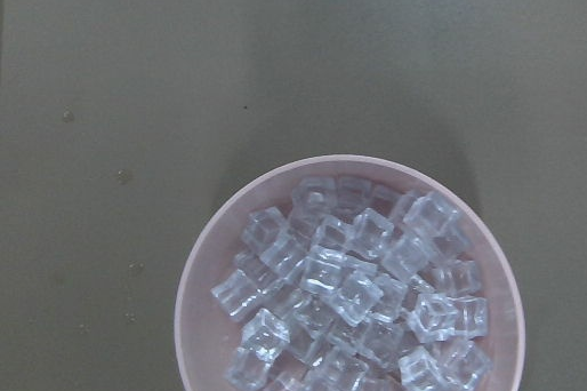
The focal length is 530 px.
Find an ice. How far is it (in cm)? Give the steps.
Location: (265, 335)
Edges: (248, 323), (282, 348)
Size in pixels = √((282 - 248)² + (348 - 323)²) = 42 px
True size ≈ 2.7 cm
Depth = focal length × true size / size in pixels = 530 × 2.7 / 42 = 34.1 cm
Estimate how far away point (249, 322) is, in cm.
34.1
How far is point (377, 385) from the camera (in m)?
0.333
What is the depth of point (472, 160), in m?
0.385
